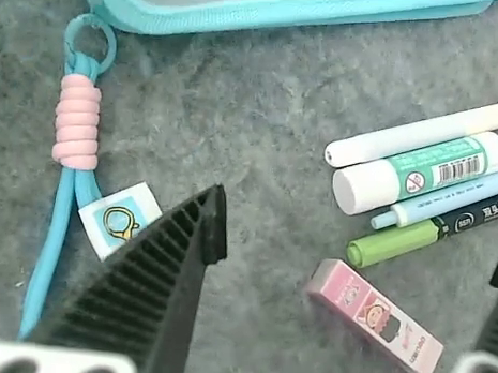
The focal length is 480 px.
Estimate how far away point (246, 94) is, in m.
0.208
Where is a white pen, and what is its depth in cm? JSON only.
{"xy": [446, 129], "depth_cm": 22.4}
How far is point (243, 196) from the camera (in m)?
0.198
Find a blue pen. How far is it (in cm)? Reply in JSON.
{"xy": [488, 183], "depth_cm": 22.5}
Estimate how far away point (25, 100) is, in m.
0.184
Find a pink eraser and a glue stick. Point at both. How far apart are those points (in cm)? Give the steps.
Pink eraser: at (371, 319), depth: about 19.0 cm
Glue stick: at (419, 172), depth: about 20.7 cm
Difference across the image: about 6.1 cm
Depth difference = 20.7 - 19.0 = 1.7 cm
Distance = sqrt(difference across the image^2 + depth difference^2) = sqrt(6.1^2 + 1.7^2) = 6.3 cm
